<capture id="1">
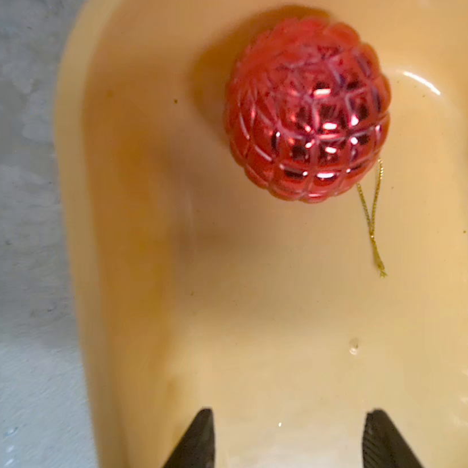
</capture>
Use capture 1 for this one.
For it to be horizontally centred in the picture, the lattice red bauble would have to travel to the left.
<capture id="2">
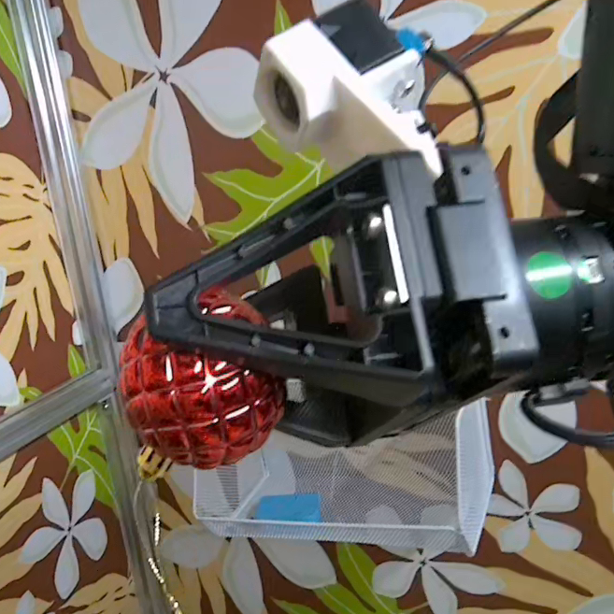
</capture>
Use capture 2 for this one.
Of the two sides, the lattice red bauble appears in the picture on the left.
